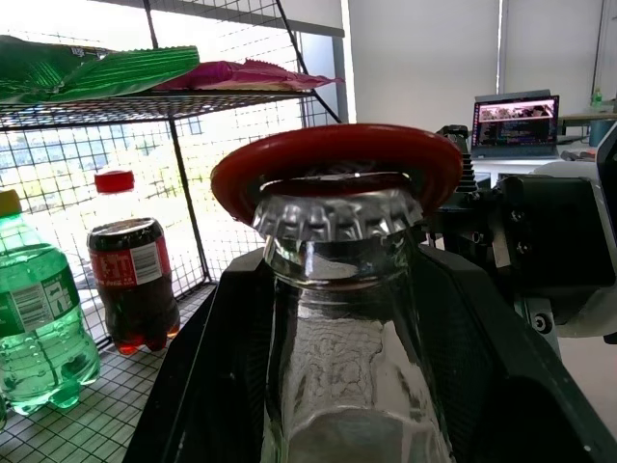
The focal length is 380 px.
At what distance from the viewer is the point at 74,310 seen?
0.284 metres

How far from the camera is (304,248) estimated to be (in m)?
0.071

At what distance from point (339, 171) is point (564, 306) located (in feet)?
0.362

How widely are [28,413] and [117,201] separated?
0.564 ft

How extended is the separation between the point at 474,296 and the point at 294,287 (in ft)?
0.109

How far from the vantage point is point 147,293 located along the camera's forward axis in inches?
12.96

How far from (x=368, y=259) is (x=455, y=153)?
0.080 ft

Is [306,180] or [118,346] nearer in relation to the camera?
[306,180]

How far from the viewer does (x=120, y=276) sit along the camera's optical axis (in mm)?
316

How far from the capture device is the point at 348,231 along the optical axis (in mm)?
65

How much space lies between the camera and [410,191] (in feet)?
0.231

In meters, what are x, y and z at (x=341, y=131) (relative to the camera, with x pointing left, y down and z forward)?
(-0.005, -0.015, 0.060)

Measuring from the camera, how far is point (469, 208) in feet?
0.478

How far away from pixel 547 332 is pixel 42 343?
30.5 centimetres

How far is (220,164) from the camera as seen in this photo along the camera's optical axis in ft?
0.218

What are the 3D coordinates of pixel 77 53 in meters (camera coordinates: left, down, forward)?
(0.095, -0.073, 0.156)

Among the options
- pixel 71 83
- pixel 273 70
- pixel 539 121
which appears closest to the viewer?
pixel 71 83

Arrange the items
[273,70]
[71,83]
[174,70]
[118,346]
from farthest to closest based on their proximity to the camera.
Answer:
[118,346] > [273,70] > [174,70] > [71,83]

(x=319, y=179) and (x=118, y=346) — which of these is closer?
(x=319, y=179)

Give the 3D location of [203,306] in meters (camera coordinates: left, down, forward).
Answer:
(0.021, 0.015, 0.075)

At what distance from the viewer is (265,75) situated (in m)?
0.239

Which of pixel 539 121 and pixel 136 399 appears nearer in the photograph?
pixel 136 399
